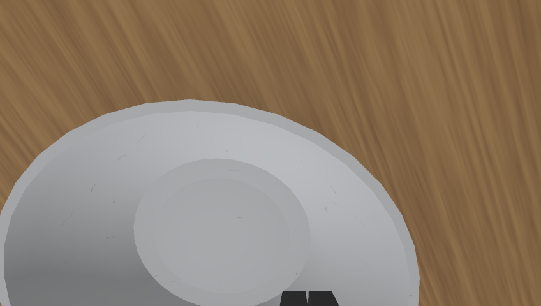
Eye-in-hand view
Quick one: in the hand's frame, is the spot at pixel [482, 89] up or down from the tool line, and how far?
(A) down: 2.0 inches (B) up: 2.0 inches
B
How far are the fingers' ends from the bowl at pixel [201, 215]?
(A) 11.9 inches (B) 2.3 inches (C) 6.9 inches (D) 3.9 inches
B
Measure the sideways offset of the spot at pixel [441, 28] from the jaws.
(A) left: 1.8 inches (B) right: 1.8 inches
B
Please report the distance between the fingertips and the spot at pixel [244, 190].
(A) 3.1 inches (B) 1.9 inches
B
What is the projected distance from the fingertips to the spot at pixel [441, 28] along the approach direction?
(A) 5.1 inches (B) 3.0 inches (C) 8.5 inches (D) 1.8 inches
D
For alignment with the spot at pixel [482, 89], what lateral step should the arm take?
(A) right: 2.5 inches (B) left: 2.5 inches
A
